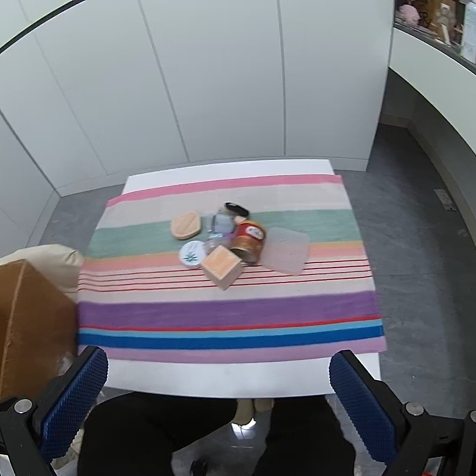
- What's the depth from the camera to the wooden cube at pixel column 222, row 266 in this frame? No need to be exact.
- It's about 18 in away.
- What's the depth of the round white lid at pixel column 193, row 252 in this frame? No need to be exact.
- It's about 20 in away.
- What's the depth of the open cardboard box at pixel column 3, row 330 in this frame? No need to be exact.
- It's about 22 in away.
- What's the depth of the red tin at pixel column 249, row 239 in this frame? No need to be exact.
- It's about 18 in away.
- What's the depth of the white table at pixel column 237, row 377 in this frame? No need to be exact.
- It's about 16 in away.
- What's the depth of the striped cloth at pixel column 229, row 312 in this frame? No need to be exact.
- It's about 18 in away.
